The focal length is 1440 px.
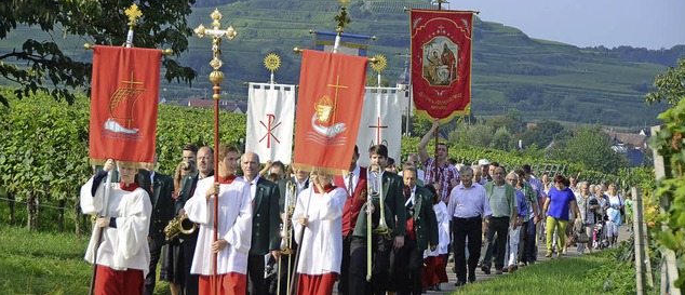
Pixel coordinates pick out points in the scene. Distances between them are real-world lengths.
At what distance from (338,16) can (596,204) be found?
1711cm

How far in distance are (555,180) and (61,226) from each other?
28.5 feet

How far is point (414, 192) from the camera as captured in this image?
1717 cm

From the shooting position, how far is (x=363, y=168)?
15.6m

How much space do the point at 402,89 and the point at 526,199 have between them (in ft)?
19.4

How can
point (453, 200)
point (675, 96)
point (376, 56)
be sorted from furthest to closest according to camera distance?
1. point (675, 96)
2. point (453, 200)
3. point (376, 56)

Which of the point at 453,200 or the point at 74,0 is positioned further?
the point at 453,200

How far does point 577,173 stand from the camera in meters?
67.7

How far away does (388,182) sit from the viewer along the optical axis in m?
15.7

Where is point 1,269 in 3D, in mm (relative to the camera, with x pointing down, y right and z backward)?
(1414, -3948, -16644)

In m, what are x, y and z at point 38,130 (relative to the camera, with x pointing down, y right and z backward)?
(-0.28, -4.97, -23.49)

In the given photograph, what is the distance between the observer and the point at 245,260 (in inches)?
520

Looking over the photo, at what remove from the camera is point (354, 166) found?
15.1m

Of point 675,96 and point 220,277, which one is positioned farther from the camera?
point 675,96

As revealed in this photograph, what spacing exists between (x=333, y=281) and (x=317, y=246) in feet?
1.21

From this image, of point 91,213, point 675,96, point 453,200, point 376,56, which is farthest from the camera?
point 675,96

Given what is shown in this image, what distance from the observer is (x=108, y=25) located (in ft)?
62.2

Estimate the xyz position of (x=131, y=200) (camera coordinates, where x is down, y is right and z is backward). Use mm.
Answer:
(462, -1842, -12533)

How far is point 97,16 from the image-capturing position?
57.9ft

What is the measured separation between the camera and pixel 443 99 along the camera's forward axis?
22.0m

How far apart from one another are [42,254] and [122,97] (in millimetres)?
7361

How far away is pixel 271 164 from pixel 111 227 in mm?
4409

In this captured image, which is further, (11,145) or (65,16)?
(11,145)
